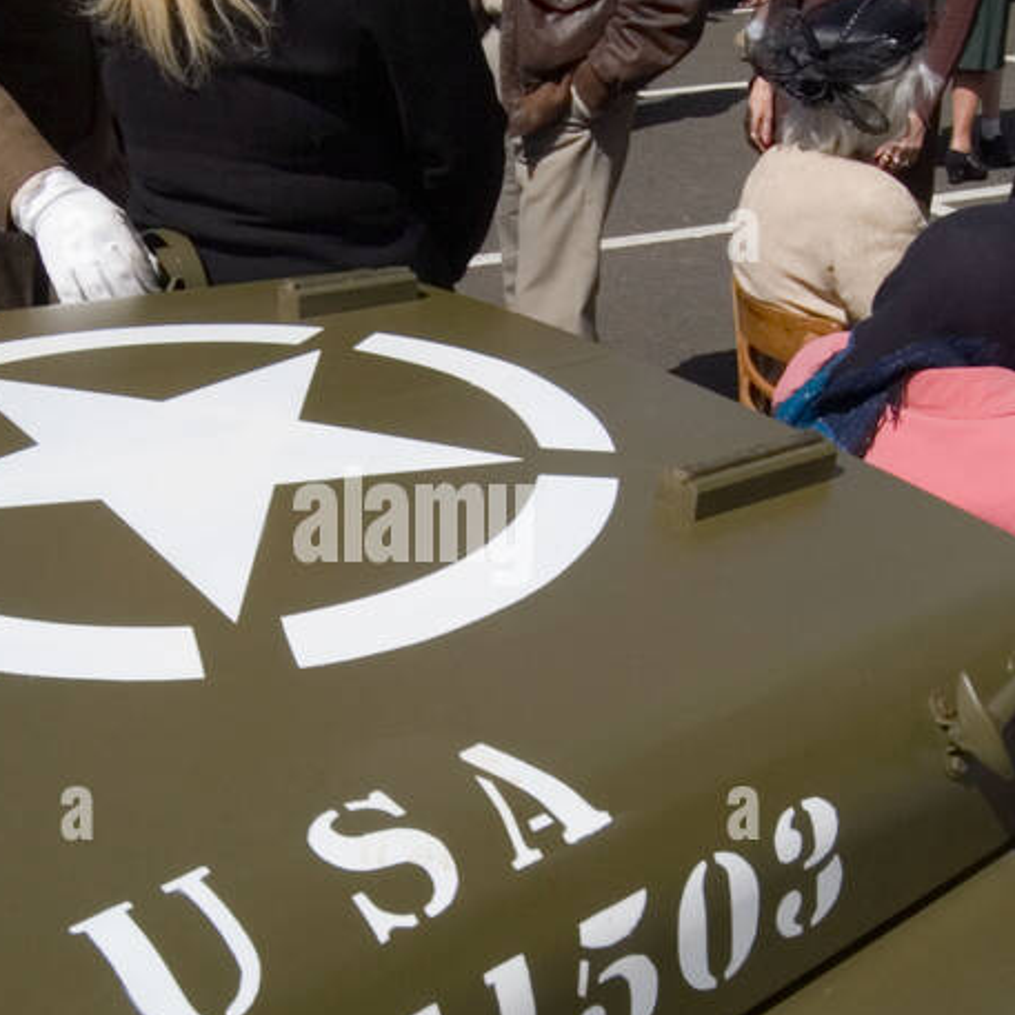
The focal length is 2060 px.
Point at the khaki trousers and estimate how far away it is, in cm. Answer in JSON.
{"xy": [558, 212], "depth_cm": 335.6}
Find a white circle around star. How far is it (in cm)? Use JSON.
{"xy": [167, 498], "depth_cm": 159.2}
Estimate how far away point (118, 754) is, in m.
1.353
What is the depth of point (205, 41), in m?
2.024
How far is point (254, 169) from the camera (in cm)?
211.9
